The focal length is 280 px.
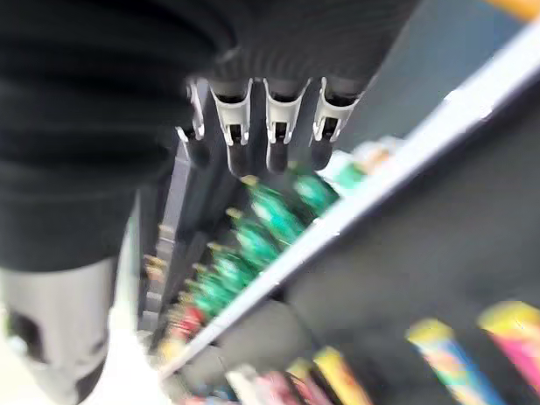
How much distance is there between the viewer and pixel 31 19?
3.9cm

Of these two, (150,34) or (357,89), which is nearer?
(150,34)

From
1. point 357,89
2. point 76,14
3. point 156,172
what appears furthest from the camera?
point 357,89

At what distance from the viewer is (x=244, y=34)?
0.064m

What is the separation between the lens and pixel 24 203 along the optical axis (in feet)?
0.165

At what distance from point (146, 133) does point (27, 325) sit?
53 mm

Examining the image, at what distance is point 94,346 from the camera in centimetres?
7.2

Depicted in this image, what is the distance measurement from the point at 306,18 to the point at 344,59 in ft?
0.068

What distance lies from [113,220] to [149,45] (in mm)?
38

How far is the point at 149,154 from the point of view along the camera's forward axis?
0.060 m

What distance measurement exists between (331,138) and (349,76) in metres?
0.070

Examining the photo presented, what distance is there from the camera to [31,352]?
62 millimetres

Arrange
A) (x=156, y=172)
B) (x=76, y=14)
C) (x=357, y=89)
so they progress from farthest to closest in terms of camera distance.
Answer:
(x=357, y=89) > (x=156, y=172) > (x=76, y=14)

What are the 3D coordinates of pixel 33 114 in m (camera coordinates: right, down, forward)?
(-0.039, -0.015, 0.044)

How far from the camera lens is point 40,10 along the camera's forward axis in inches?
1.53

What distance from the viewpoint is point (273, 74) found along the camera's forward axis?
8.2cm

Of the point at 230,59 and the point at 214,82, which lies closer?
the point at 230,59

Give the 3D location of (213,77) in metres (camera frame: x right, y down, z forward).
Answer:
(-0.016, -0.036, 0.080)

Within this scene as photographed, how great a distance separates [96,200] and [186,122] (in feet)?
0.085

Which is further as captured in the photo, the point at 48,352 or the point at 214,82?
the point at 214,82

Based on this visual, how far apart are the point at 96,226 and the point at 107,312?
0.029 metres

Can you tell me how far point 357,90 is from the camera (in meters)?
0.110

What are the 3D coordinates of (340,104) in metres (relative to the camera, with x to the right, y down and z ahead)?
(0.033, -0.046, 0.134)
